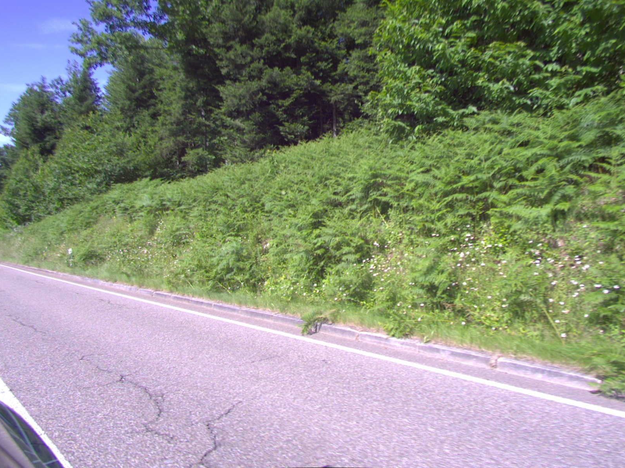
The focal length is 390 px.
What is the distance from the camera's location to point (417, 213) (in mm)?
7695

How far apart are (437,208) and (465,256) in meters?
0.91

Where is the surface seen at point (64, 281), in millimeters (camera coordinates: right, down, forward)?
(-8568, 1615, 13892)

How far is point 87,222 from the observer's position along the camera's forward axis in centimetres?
2231

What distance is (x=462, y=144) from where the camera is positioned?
793cm

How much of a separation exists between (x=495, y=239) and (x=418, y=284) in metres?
1.43

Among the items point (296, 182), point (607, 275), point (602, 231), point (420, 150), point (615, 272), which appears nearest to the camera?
point (615, 272)

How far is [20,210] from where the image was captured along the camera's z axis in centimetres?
4073

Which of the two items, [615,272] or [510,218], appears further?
[510,218]

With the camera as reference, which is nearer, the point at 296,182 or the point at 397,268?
the point at 397,268

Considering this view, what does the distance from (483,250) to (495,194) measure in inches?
46.0

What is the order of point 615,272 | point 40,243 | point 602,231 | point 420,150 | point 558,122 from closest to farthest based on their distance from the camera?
point 615,272 < point 602,231 < point 558,122 < point 420,150 < point 40,243

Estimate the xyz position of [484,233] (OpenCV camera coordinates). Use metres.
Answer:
(2.64, -0.01, 5.86)

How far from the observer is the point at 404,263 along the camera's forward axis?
6788 mm

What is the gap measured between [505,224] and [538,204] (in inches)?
41.7

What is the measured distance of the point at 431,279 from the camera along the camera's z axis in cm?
553

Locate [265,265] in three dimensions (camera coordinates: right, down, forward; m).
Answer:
(-1.10, 0.73, 9.30)

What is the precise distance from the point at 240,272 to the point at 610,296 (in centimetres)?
659

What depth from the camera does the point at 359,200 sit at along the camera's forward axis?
9.74m

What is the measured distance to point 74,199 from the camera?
2723 cm

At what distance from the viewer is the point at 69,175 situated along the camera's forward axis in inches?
1039

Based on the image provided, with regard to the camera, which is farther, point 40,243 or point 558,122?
point 40,243

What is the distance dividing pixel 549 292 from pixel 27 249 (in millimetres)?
27697
